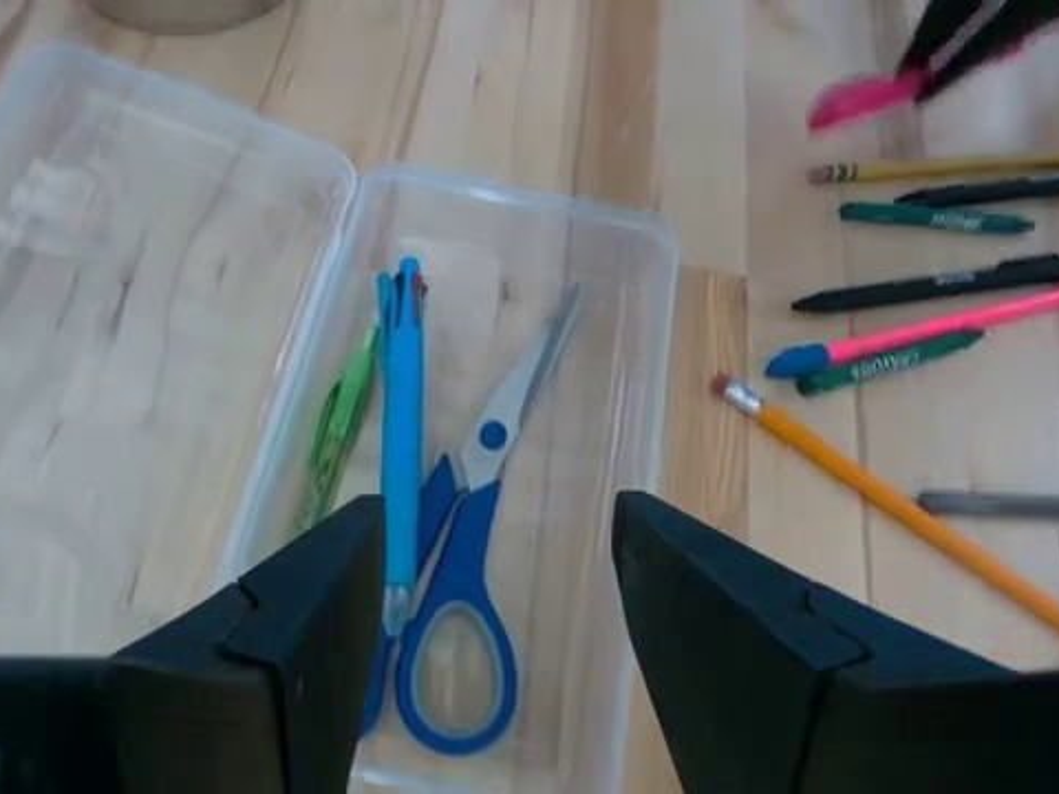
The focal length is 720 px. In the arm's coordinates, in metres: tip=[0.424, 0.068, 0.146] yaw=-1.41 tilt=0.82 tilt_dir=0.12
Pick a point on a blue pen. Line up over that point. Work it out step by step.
Blue pen: at (400, 420)
Where the gripper would land: (449, 658)
Offset right in the picture: about -0.019 m
Offset up in the picture: about 0.078 m
Picture right, in the arm's axes = (cos(yaw), sin(yaw)) = (cos(-1.41), sin(-1.41)) = (0.160, -0.987)
Picture up, in the arm's axes = (-sin(yaw), cos(yaw)) = (0.987, 0.160)
Move = offset right * picture right + offset up * picture up = -0.019 * (0.160, -0.987) + 0.078 * (0.987, 0.160) = (0.074, 0.031) m
Target = tip + move = (0.424, 0.068) + (0.074, 0.031) = (0.498, 0.099) m
Distance to move = sqrt(0.074^2 + 0.031^2) = 0.080 m
Lined up to begin with (within 0.02 m)? 0.080 >= 0.02, so no
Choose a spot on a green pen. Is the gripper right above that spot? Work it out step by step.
Green pen: at (340, 420)
Where the gripper would land: (449, 658)
Offset right in the picture: about -0.041 m
Offset up in the picture: about 0.083 m
Picture right, in the arm's axes = (cos(yaw), sin(yaw)) = (cos(-1.41), sin(-1.41)) = (0.160, -0.987)
Picture up, in the arm's axes = (-sin(yaw), cos(yaw)) = (0.987, 0.160)
Move = offset right * picture right + offset up * picture up = -0.041 * (0.160, -0.987) + 0.083 * (0.987, 0.160) = (0.075, 0.054) m
Target = tip + move = (0.424, 0.068) + (0.075, 0.054) = (0.499, 0.122) m
Distance to move = sqrt(0.075^2 + 0.054^2) = 0.092 m
Lined up (within 0.02 m)? 0.092 >= 0.02, so no
